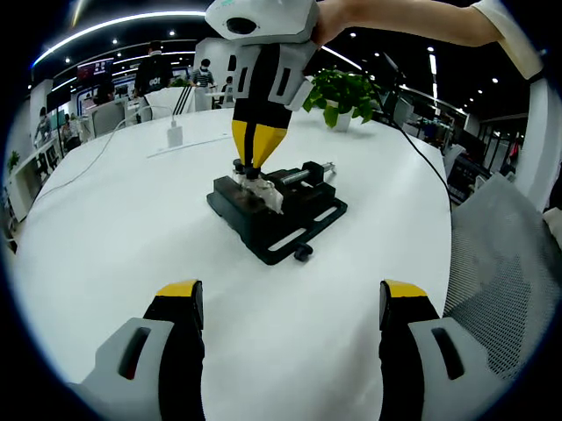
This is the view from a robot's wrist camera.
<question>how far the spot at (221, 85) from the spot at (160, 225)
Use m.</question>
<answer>Approx. 5.907 metres</answer>
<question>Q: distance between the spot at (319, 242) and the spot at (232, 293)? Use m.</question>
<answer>Approx. 0.108 metres</answer>
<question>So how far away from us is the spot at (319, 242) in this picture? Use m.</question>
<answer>Approx. 0.202 metres</answer>
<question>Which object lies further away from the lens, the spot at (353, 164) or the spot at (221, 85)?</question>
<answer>The spot at (221, 85)</answer>
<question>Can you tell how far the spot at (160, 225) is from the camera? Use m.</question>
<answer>Approx. 0.186 metres</answer>
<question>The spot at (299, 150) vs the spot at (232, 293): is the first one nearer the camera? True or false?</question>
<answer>False</answer>
